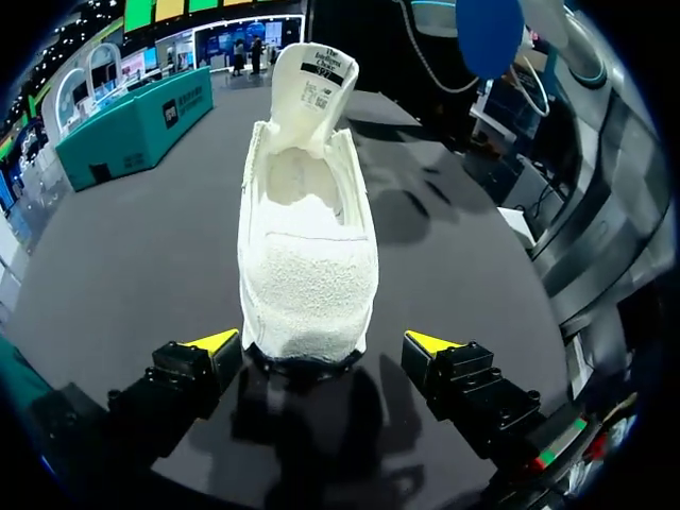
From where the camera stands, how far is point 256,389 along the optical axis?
134 mm

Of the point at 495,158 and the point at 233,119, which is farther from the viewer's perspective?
the point at 495,158

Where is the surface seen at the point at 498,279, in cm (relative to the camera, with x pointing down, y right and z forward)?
(3.1, 20.2, 21.8)

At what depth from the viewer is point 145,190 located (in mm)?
249

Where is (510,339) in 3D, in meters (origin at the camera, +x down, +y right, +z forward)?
(0.091, 0.190, 0.171)

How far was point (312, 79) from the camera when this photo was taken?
0.129 metres

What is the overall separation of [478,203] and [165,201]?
477 mm

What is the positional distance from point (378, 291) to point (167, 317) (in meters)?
0.192

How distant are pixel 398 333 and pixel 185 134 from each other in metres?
0.547

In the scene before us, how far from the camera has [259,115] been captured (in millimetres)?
439

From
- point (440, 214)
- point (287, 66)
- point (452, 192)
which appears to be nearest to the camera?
point (287, 66)

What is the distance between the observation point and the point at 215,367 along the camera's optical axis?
0.073 meters

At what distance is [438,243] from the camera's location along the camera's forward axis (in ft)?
0.788

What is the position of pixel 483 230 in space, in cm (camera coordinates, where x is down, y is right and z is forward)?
(-3.5, 21.8, 27.0)

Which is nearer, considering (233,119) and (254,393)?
(254,393)

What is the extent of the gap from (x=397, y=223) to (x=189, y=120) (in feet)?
1.668

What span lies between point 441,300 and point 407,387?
0.296ft

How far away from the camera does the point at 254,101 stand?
52.4 cm

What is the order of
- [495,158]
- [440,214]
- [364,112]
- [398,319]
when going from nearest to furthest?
[398,319] → [440,214] → [364,112] → [495,158]

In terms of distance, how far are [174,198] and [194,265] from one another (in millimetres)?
129

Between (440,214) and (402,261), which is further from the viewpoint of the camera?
(440,214)

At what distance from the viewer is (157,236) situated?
0.665 ft

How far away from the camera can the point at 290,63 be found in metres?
0.116
